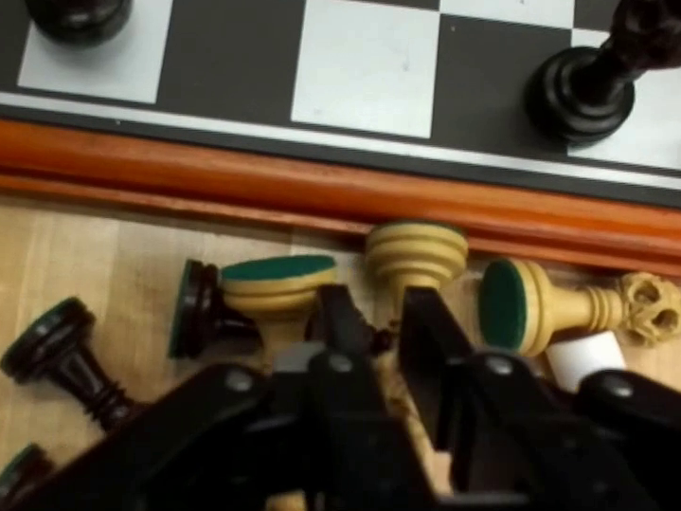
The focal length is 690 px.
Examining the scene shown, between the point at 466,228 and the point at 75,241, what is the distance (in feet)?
0.374

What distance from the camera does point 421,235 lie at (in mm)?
189

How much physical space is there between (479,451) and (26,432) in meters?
0.129

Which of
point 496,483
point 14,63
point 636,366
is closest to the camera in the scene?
point 496,483

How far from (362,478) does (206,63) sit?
142 millimetres

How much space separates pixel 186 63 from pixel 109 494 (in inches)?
5.46

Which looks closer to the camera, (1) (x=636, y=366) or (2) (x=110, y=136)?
(2) (x=110, y=136)

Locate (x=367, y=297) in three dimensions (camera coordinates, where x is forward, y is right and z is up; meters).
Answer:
(0.206, 0.007, -0.012)

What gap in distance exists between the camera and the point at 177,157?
0.191 m

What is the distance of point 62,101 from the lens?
0.188m

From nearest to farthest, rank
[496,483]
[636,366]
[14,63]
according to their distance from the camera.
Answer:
1. [496,483]
2. [14,63]
3. [636,366]

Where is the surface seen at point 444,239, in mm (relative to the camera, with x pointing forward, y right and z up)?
(191, 27, 4)

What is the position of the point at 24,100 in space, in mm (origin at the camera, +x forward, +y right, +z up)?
(187, -89, 44)

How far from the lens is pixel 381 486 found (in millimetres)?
89

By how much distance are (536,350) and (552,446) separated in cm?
9.8

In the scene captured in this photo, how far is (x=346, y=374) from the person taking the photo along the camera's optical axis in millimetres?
124

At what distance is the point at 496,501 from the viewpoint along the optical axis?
0.099 meters

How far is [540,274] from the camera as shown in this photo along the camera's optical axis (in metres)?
0.196

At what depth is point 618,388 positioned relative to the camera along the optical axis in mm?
125

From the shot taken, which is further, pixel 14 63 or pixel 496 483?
pixel 14 63

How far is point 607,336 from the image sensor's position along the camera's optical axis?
200 mm

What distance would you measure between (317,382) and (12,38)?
0.142 m

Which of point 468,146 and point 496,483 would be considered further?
point 468,146
